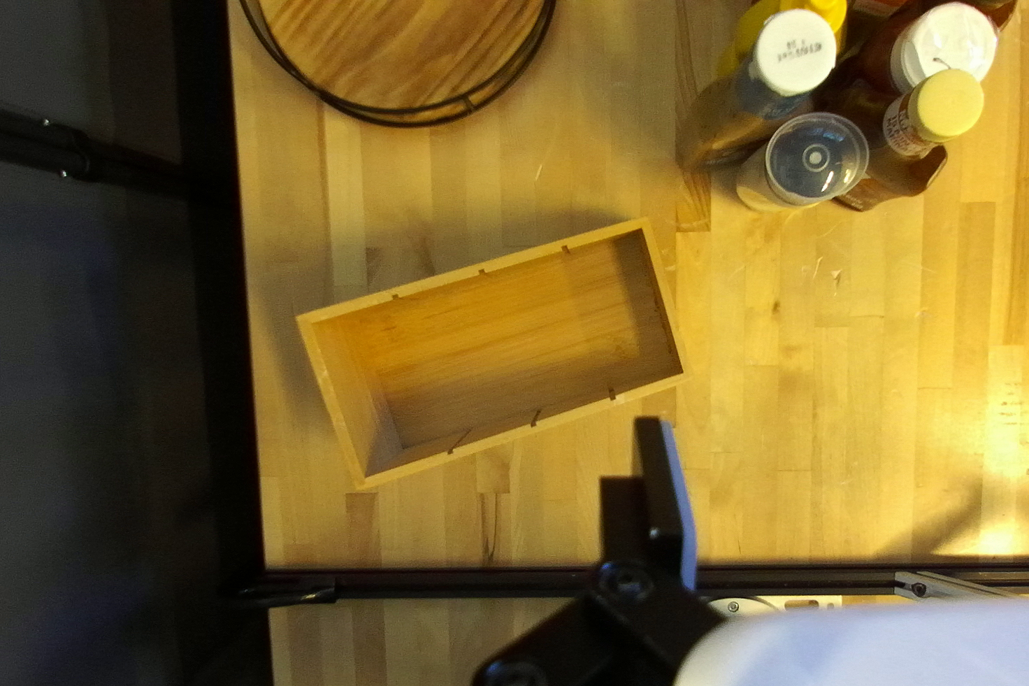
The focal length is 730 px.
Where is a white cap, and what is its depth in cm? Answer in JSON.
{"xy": [796, 40], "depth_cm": 37.5}
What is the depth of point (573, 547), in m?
0.630
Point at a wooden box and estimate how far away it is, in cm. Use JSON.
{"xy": [493, 349], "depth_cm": 60.2}
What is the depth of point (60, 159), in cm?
61.0
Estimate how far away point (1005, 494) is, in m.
0.612
